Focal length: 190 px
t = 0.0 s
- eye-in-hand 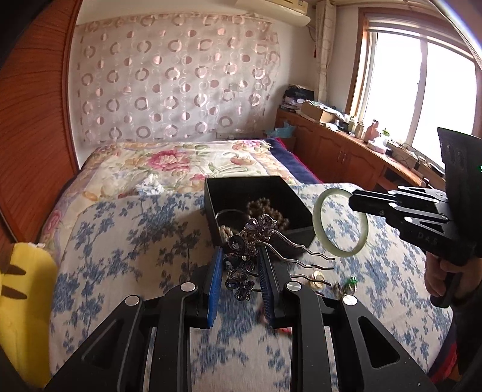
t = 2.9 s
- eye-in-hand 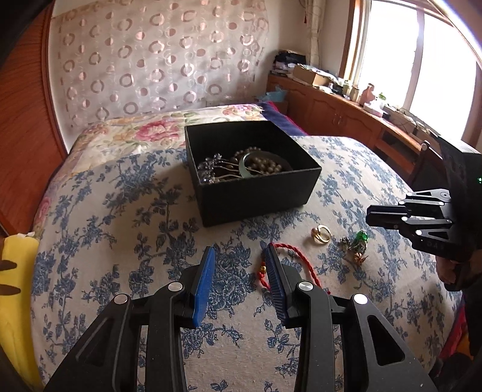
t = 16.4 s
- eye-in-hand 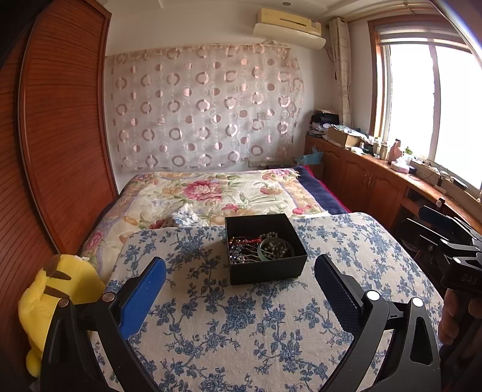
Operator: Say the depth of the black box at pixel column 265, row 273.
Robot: 28.7 centimeters
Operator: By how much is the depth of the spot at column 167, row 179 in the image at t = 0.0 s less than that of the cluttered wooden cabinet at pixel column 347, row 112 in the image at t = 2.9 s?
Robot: 28.2 centimeters
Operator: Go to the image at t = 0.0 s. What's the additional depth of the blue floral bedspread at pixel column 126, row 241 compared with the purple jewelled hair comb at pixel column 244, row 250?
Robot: 10.1 centimeters
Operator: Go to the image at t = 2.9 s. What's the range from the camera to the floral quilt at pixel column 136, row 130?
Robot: 96.2 centimeters
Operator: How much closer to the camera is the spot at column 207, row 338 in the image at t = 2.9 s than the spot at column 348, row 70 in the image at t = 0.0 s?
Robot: 127.5 centimeters
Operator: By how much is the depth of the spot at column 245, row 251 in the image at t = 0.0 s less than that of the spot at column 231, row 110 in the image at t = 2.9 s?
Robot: 110.1 centimeters
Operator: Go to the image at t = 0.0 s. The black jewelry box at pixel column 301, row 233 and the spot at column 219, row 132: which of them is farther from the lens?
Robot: the spot at column 219, row 132
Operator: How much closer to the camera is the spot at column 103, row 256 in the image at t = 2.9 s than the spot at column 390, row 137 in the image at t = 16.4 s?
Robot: 131.0 centimeters
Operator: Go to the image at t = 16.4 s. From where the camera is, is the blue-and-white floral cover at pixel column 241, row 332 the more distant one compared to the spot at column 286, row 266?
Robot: no
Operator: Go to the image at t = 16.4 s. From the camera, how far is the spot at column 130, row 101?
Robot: 158.4 centimeters
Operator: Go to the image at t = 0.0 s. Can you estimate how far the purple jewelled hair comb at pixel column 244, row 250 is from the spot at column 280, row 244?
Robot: 9.8 centimeters
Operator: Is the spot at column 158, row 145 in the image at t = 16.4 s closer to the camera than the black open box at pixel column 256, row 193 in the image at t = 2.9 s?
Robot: no
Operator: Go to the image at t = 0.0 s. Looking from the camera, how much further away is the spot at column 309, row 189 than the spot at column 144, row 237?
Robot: 16.3 centimeters
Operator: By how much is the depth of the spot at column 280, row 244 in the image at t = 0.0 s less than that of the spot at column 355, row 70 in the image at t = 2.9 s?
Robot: 109.9 centimeters
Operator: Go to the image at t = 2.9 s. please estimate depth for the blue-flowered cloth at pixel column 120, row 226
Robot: 17.4 centimeters
